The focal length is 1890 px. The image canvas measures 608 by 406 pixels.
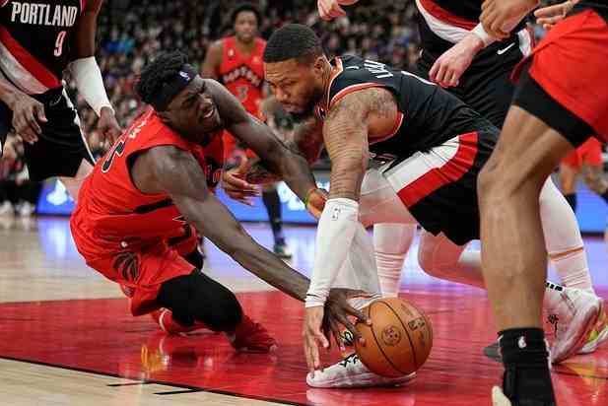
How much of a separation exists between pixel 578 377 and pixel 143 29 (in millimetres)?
39667

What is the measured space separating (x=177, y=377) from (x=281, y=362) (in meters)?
0.79

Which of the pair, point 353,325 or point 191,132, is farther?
point 191,132

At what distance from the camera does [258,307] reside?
11317 millimetres

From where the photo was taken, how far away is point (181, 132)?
8042 millimetres

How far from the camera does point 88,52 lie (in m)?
10.5

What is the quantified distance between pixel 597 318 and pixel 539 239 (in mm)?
3128

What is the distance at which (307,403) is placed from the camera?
21.0 feet

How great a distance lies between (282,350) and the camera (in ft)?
28.1

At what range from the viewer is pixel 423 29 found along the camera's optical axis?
9972mm

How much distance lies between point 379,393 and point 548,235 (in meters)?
1.66

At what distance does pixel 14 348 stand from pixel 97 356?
0.47 metres

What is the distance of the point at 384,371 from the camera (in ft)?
22.5

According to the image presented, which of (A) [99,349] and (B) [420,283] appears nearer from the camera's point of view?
(A) [99,349]

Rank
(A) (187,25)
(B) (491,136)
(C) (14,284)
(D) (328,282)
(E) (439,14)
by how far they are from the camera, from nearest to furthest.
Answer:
(D) (328,282), (B) (491,136), (E) (439,14), (C) (14,284), (A) (187,25)

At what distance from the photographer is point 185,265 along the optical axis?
8.75 metres

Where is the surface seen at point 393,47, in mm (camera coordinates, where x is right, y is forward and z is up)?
(1663, 34969, 2878)

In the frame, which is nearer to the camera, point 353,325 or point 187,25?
point 353,325

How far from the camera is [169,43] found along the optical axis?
4359 cm

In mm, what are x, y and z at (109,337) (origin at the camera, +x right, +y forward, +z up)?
(-944, 9175, -654)

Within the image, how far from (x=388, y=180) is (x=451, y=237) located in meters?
0.37

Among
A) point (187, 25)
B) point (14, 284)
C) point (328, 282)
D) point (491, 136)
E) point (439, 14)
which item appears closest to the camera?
point (328, 282)

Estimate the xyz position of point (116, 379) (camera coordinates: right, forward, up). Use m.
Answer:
(-0.71, 7.15, -0.67)
